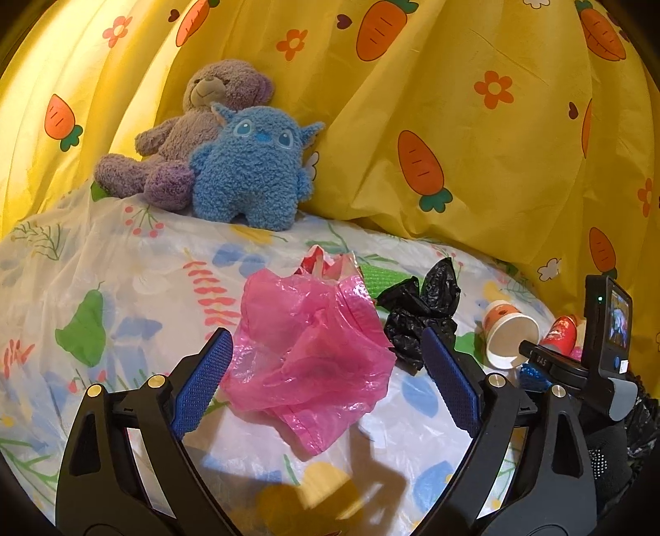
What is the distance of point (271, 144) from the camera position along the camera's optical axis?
1.093 feet

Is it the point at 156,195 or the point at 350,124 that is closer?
the point at 156,195

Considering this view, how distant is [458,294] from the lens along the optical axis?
0.751ft

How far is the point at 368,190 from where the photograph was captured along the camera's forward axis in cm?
39.8

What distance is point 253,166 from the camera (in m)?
0.327

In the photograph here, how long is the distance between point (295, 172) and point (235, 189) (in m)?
0.099

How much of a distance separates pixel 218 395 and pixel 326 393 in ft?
0.276

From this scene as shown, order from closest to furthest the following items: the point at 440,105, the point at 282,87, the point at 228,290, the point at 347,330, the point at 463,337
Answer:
the point at 347,330
the point at 228,290
the point at 463,337
the point at 440,105
the point at 282,87

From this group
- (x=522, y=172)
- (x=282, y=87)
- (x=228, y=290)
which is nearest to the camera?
(x=228, y=290)

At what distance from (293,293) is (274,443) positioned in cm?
10.0

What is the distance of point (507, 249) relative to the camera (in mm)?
403

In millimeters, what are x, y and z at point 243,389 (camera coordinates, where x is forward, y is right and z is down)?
(119, -45, 69)

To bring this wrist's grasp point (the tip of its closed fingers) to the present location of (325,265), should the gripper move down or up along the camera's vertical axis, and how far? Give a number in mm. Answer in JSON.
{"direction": "up", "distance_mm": 33}

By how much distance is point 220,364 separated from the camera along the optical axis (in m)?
0.094

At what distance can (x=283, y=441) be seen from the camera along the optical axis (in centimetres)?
13.1

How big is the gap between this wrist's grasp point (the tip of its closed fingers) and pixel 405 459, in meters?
0.122

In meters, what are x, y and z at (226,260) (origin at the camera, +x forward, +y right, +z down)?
(0.283, -0.119, -0.003)

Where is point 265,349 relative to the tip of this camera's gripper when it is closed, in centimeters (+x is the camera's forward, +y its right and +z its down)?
(0.2, -3.4, 1.4)

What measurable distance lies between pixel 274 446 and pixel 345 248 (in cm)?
29.3

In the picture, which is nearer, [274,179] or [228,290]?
[228,290]

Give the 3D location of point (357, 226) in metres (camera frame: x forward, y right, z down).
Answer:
(0.441, 0.054, -0.064)

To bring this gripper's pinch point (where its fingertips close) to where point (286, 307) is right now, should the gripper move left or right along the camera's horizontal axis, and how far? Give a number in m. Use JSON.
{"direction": "left", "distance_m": 0.021}

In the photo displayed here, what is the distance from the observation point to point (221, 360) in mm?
95

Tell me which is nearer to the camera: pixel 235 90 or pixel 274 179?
pixel 274 179

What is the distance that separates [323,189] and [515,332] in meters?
0.353

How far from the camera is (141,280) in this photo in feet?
0.675

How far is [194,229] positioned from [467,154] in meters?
0.466
